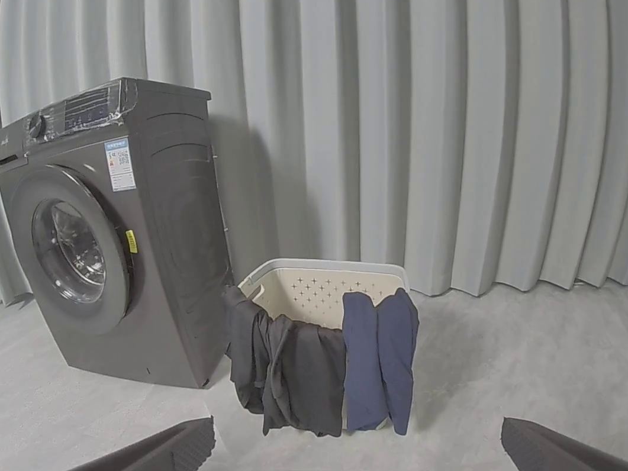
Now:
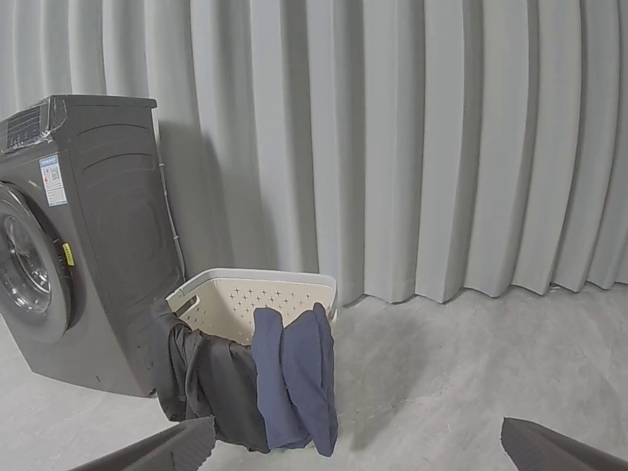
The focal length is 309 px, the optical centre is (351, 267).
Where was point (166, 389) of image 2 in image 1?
[243, 376]
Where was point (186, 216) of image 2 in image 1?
[233, 209]
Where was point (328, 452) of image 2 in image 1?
[403, 431]
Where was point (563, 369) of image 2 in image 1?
[594, 356]
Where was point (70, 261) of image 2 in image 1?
[133, 248]
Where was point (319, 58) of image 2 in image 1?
[371, 60]
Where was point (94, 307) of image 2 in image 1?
[155, 297]
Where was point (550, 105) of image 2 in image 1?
[579, 111]
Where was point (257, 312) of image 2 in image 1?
[348, 297]
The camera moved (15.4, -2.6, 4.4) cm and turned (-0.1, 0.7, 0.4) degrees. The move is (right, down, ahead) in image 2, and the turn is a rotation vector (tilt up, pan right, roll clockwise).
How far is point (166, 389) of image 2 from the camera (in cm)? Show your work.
In image 1: (243, 376)
Lens distortion: too large to triangulate
Depth by eye ≈ 55.8 cm
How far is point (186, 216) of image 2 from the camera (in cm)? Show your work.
In image 1: (233, 209)
Lens distortion: too large to triangulate
Depth by eye ≈ 107.4 cm
